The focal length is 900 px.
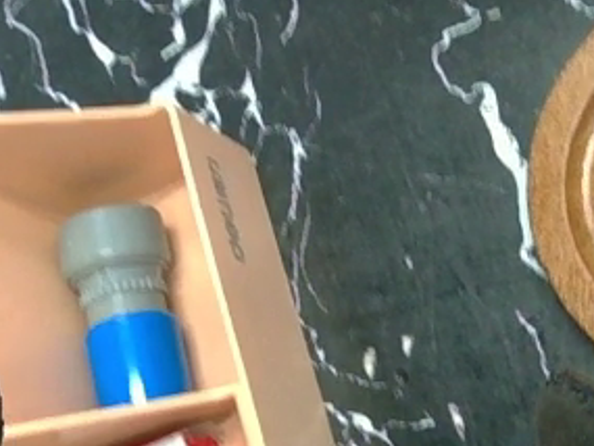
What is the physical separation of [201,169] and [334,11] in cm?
7.3

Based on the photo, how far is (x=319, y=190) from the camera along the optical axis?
266mm

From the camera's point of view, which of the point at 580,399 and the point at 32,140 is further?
the point at 32,140

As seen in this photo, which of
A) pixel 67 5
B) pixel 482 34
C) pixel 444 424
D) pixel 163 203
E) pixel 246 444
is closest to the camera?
pixel 246 444

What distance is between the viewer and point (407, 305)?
24.5 cm

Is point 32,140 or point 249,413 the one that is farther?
point 32,140

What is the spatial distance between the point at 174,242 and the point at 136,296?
25 mm

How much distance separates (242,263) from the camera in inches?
9.45

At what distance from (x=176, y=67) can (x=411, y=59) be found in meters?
0.083

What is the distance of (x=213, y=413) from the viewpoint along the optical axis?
0.223 m

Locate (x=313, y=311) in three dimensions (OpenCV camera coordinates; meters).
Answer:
(0.005, 0.026, 0.257)

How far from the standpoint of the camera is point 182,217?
276 millimetres

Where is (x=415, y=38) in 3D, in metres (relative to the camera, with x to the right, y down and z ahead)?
(0.034, -0.053, 0.263)

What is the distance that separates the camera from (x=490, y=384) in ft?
0.754

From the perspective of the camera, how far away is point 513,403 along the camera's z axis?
0.226 m

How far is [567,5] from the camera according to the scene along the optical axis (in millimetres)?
245

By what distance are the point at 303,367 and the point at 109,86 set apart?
0.418 ft

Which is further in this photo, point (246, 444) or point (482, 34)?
point (482, 34)

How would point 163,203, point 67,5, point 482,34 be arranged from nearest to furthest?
1. point 482,34
2. point 163,203
3. point 67,5

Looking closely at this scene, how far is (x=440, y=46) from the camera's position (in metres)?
0.259

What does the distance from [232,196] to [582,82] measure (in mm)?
97

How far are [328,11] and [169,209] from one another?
7.7 centimetres

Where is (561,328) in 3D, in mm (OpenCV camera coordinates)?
(66, 26, 225)
